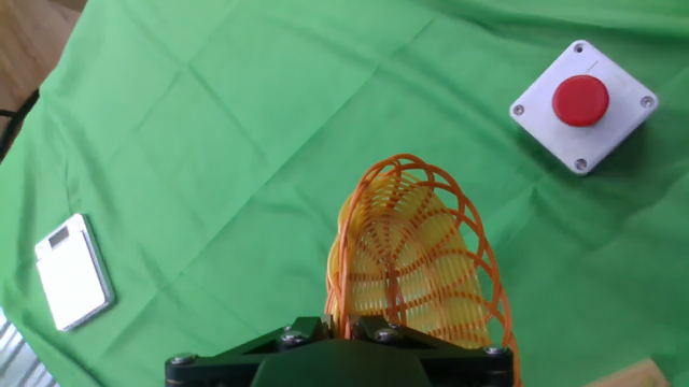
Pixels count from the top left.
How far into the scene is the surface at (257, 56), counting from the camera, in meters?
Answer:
Roughly 0.538 m
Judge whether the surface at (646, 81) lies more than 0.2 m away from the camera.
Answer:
Yep
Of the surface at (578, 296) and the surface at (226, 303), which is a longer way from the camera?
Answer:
The surface at (226, 303)
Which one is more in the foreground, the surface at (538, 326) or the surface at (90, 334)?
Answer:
The surface at (538, 326)
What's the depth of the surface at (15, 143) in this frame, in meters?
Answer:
Roughly 0.706 m
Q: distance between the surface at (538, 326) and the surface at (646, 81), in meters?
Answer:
Roughly 0.217 m
